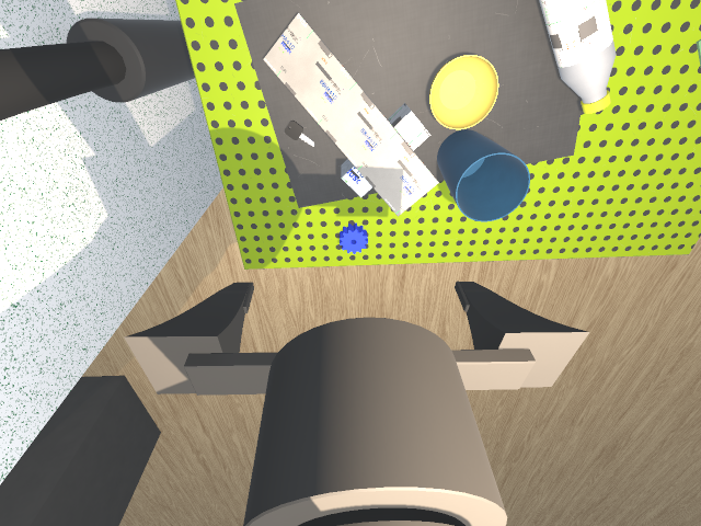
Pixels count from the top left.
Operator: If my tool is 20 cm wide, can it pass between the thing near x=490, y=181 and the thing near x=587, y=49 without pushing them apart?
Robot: no
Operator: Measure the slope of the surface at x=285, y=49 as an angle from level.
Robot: 19 deg
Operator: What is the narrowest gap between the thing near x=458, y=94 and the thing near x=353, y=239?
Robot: 20 cm
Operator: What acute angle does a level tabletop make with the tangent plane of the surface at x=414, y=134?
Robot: 0 deg
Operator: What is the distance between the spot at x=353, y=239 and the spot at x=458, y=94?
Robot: 26 cm
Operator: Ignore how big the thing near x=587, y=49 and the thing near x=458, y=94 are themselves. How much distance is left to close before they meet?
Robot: 7 cm
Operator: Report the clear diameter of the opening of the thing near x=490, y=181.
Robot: 8 cm
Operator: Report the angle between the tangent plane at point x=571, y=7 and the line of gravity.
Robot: 61 deg
